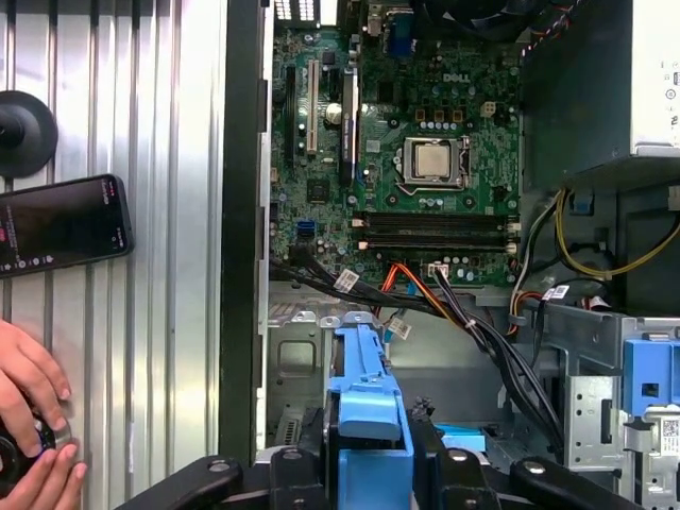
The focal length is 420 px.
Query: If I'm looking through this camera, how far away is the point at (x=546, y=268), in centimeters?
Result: 41.5 centimeters
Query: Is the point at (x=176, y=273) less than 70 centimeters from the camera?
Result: yes
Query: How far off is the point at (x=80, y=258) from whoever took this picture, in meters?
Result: 0.396 meters
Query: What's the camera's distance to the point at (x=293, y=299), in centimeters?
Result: 40.1 centimeters
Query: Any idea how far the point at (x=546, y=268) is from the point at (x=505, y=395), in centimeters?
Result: 13.5 centimeters
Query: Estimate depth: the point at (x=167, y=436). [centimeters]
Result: 41.2 centimeters
